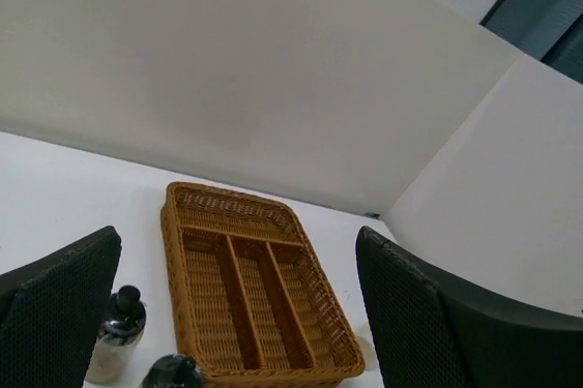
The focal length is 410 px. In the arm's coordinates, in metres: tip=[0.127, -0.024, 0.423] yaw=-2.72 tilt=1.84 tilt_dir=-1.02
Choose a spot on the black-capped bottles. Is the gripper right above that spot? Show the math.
Black-capped bottles: at (117, 333)
Spot straight below the gripper: below the picture
Offset right in the picture ≈ -0.003 m
Offset up in the picture ≈ 0.161 m
Picture right, in the arm's axes = (cos(yaw), sin(yaw)) = (cos(-2.72), sin(-2.72)) = (-0.912, -0.409)
Picture up, in the arm's axes = (-sin(yaw), cos(yaw)) = (0.409, -0.912)
Move = offset right · picture right + offset up · picture up = -0.003 · (-0.912, -0.409) + 0.161 · (0.409, -0.912) = (0.069, -0.146) m
New position = tip + move = (0.127, -0.024) + (0.069, -0.146) = (0.196, -0.170) m
Length of the move = √(0.069² + (-0.146)²) = 0.161 m
Lined up (within 0.02 m)? 0.161 ≥ 0.02, so no
